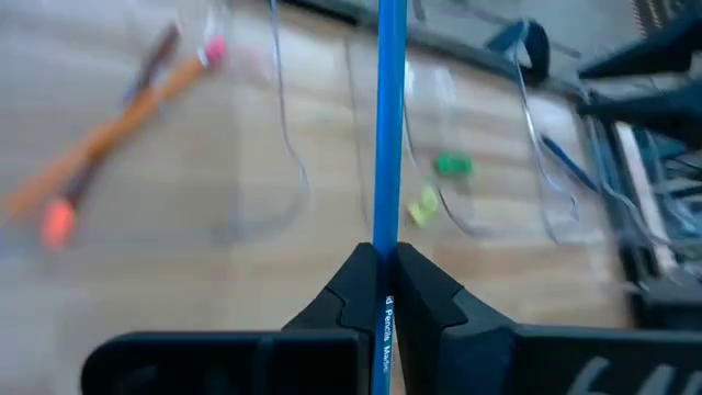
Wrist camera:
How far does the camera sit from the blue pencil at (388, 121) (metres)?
0.095 meters
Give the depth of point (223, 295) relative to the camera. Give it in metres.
0.255 meters
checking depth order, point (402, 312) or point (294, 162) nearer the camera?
point (402, 312)
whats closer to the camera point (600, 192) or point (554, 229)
point (554, 229)
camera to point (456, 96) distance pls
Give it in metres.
0.450 meters
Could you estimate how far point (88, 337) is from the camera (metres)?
0.212 meters
